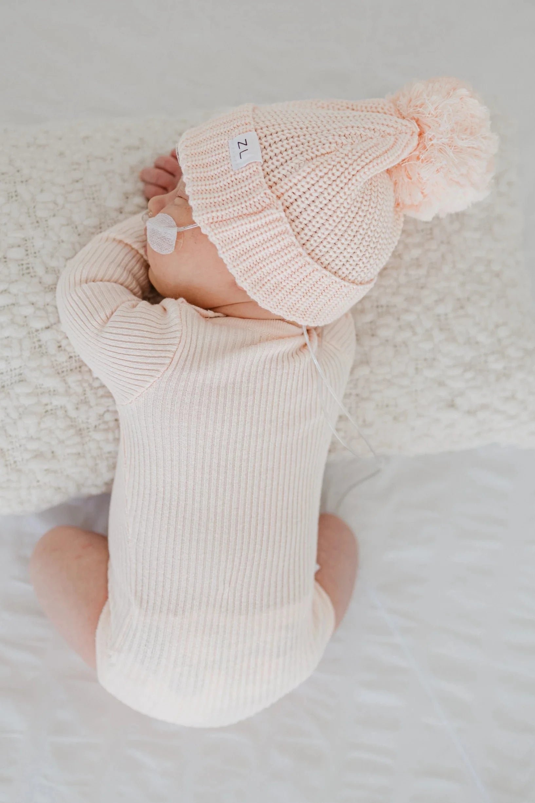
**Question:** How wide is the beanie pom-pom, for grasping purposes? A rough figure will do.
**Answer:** 3 inches

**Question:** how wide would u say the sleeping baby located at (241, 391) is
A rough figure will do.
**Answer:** 7 inches

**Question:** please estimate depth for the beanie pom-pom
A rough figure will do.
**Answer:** 22 inches

